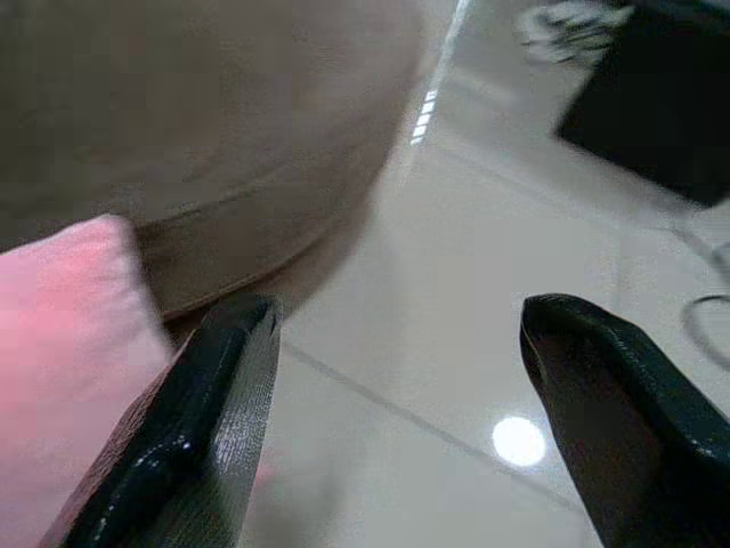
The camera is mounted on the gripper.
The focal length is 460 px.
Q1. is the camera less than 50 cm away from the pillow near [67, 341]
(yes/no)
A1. Yes.

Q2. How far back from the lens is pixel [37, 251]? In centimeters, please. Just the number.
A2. 25.4

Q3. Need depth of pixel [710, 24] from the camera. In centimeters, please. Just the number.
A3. 82.2

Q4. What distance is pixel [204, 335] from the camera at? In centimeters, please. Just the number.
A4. 7.5

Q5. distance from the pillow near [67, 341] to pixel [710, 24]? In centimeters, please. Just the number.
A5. 107.9

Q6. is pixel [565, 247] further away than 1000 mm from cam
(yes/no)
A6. No.

